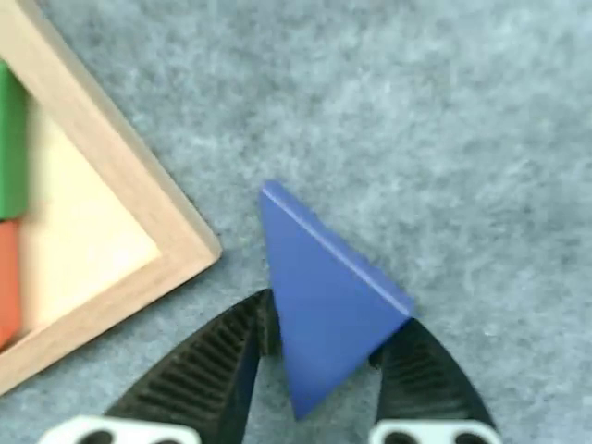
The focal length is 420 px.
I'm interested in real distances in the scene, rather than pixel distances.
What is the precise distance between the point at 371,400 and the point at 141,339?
0.081m

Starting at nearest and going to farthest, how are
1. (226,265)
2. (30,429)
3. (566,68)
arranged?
(566,68), (226,265), (30,429)

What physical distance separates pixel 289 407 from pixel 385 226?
0.245 ft

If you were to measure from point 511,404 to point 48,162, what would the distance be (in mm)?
165

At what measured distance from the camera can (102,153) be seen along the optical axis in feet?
0.360

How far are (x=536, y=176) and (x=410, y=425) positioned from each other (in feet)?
0.248

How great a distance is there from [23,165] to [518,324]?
15.3 centimetres

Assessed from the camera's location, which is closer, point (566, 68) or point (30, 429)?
point (566, 68)

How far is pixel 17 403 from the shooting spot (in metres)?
0.151

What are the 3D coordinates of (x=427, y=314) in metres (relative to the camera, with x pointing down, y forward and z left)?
(0.029, 0.130, -0.038)

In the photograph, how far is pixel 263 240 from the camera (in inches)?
4.91

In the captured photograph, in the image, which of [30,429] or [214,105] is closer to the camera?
[214,105]

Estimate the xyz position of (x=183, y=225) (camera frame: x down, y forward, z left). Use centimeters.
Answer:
(0.1, 11.5, 3.4)

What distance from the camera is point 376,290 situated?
4.42 inches

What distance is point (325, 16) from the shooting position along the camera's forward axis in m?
0.103

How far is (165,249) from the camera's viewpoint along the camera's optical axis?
118mm

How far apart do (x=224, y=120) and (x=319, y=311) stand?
0.059 metres

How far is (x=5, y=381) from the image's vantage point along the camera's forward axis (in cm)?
13.7

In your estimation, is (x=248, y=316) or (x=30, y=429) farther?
(x=30, y=429)

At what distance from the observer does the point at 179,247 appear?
0.387 feet

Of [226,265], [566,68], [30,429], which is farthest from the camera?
[30,429]

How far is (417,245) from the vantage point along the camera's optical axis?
0.123 meters

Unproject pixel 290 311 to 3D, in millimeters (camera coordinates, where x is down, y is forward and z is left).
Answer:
(25, 119, 4)
